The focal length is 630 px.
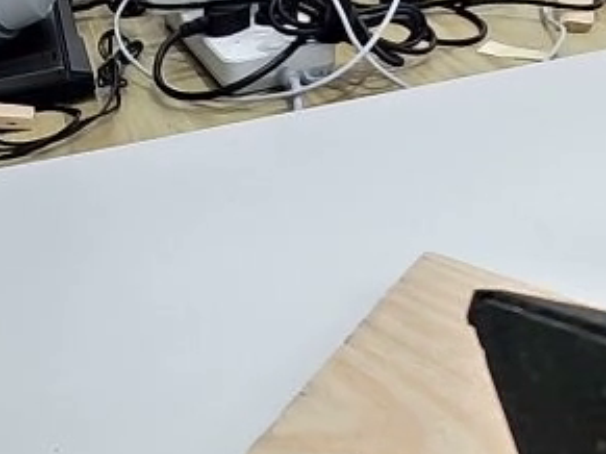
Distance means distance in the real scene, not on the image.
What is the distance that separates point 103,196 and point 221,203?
7.0cm

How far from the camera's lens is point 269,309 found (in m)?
0.278

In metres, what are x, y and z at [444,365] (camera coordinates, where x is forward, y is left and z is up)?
(0.220, -0.046, -0.046)

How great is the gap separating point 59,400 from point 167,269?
0.089m

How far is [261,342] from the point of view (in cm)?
26.1

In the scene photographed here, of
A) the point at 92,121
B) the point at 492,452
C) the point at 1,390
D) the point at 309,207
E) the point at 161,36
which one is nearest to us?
the point at 492,452

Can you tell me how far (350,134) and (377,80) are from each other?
4.14 inches

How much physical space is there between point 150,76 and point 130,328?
0.943 feet

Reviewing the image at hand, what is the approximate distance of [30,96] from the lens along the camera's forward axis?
1.509ft

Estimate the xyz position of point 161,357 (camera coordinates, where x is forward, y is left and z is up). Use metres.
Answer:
(0.251, 0.058, -0.054)

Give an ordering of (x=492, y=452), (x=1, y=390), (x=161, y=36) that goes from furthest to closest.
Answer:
(x=161, y=36) > (x=1, y=390) > (x=492, y=452)

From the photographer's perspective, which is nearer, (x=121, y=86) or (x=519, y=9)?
(x=121, y=86)

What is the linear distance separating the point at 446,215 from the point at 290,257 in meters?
0.084

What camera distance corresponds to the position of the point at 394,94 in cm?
45.6

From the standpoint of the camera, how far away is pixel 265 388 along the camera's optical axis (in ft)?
0.794

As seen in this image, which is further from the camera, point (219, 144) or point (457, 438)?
point (219, 144)

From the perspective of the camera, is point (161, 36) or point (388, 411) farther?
point (161, 36)

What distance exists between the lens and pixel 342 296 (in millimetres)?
287

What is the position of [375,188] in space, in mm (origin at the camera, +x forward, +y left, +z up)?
(361, -38, 20)

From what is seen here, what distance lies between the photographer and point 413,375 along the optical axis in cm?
21.6

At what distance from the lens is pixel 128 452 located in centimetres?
21.3

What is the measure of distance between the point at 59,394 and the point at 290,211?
6.24 inches

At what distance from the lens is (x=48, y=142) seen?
1.377ft
